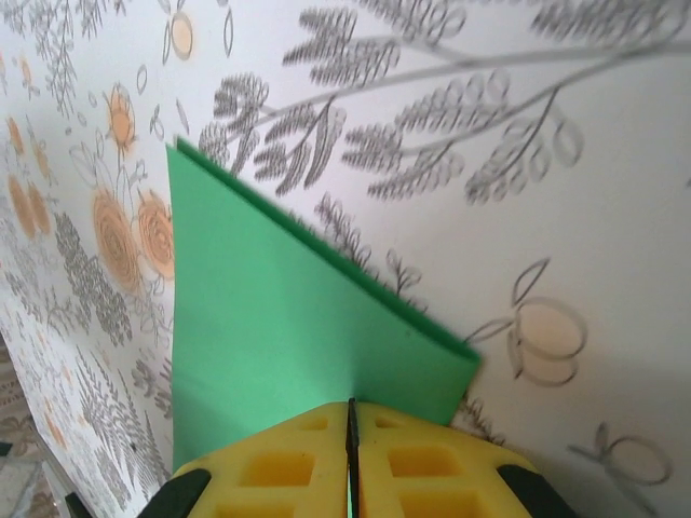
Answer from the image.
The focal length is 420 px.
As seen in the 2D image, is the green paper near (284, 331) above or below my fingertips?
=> above
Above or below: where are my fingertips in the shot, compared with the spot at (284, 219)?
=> below
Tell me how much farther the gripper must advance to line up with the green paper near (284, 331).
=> 0.6 in
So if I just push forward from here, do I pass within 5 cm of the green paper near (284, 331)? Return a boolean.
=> true
